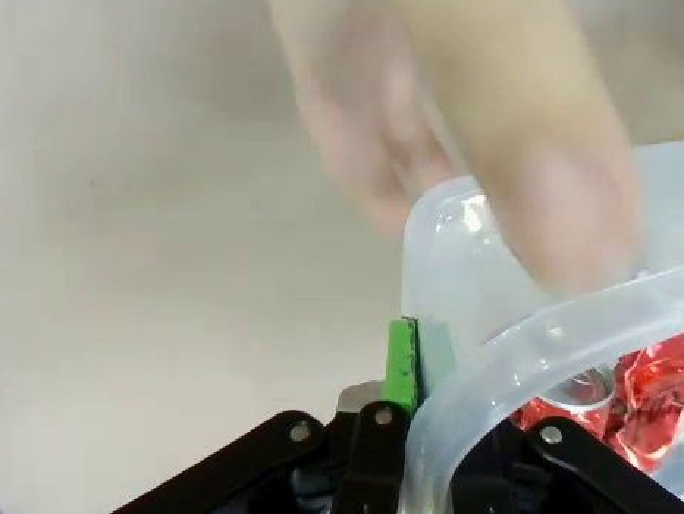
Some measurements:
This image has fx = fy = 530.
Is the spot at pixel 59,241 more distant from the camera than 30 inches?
no
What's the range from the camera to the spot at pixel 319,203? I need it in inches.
15 inches or so.
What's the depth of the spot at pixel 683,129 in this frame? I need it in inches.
Looks like 16 inches.
